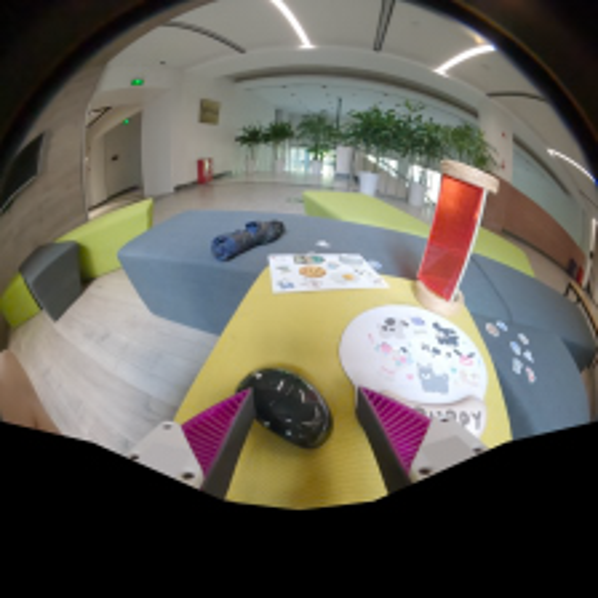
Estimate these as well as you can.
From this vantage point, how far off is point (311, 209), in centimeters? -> 127
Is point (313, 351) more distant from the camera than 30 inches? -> nope
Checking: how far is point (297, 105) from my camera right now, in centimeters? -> 484
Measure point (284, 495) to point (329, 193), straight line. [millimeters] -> 1499
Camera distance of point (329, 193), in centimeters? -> 137
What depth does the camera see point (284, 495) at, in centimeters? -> 14
